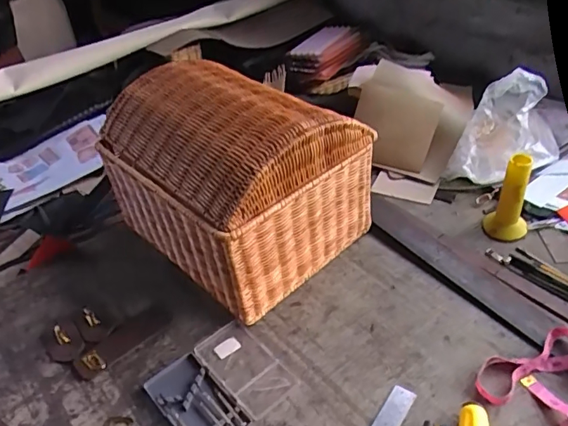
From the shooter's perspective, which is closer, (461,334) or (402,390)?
(402,390)

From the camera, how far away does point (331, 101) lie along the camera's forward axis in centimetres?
127.5

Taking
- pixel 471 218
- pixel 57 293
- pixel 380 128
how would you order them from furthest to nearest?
pixel 380 128 > pixel 471 218 > pixel 57 293

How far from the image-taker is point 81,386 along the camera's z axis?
612 millimetres

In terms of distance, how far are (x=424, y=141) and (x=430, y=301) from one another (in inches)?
15.82

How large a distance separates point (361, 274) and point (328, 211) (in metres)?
0.11

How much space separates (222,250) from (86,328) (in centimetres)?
24.3

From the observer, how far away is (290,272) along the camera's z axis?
0.69 m

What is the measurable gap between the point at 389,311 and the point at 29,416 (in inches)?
18.22

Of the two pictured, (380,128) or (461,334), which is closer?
(461,334)

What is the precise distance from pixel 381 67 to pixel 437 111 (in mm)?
142

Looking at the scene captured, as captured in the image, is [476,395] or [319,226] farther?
[319,226]

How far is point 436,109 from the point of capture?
98.0 cm

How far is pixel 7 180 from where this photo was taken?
105.1cm

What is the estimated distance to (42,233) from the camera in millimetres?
879

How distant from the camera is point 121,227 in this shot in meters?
0.90

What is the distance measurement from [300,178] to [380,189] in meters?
0.32

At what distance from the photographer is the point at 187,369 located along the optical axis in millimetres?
619

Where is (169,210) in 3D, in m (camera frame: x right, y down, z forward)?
(-0.149, -0.004, 0.654)

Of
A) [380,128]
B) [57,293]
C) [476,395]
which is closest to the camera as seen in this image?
[476,395]

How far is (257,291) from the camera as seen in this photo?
0.65 metres

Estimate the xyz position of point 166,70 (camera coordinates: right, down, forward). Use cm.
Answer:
(-19.2, -23.2, 81.6)

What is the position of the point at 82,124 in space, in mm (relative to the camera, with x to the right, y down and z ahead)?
(-484, -212, 1200)
